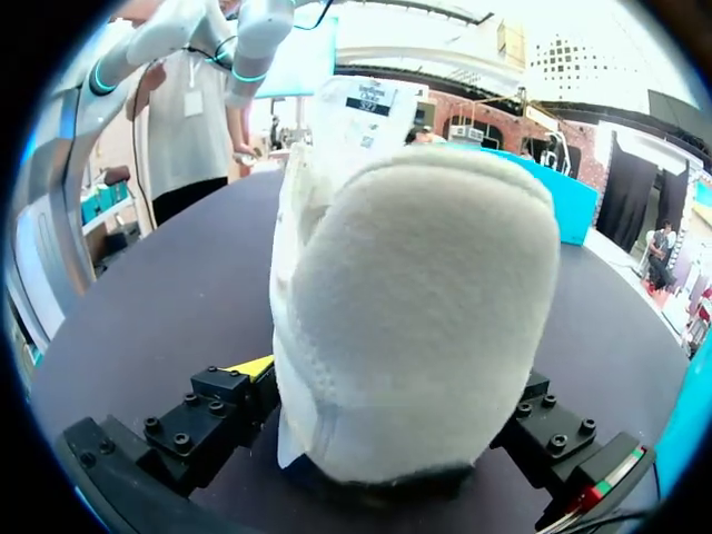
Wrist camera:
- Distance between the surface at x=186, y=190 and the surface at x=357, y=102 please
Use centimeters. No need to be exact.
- ~96 cm
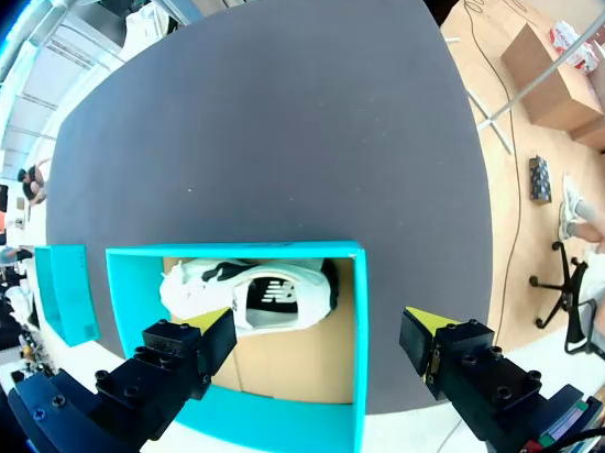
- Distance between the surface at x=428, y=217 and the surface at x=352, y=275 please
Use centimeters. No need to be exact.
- ~14 cm
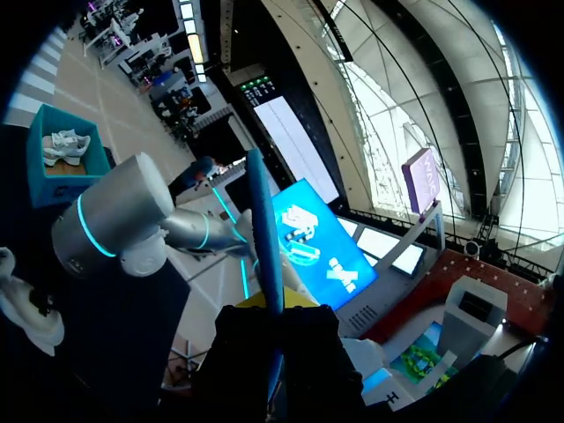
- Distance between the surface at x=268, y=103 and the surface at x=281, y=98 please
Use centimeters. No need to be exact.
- ~54 cm
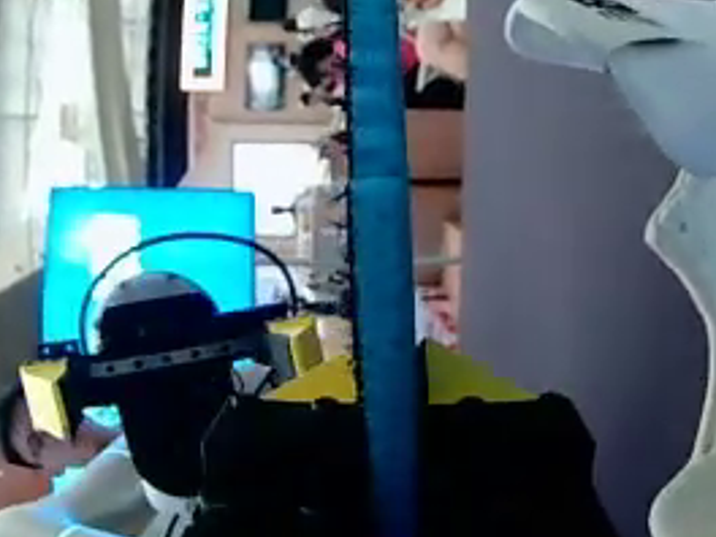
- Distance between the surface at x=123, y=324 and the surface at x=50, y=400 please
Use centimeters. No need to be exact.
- ~11 cm
